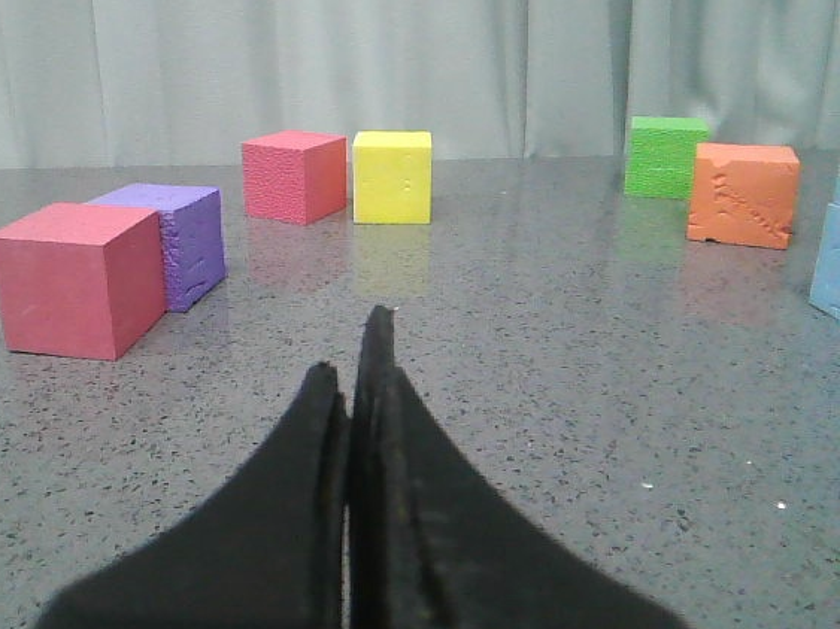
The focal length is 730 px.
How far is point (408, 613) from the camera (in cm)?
6.1
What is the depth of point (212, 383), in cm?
33.9
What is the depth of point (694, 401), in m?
0.319
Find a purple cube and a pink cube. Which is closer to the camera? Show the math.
Purple cube: at (191, 236), depth ≈ 41.7 cm
Pink cube: at (294, 169), depth ≈ 55.7 cm
Compare the depths: 41.7 < 55.7
Answer: purple cube
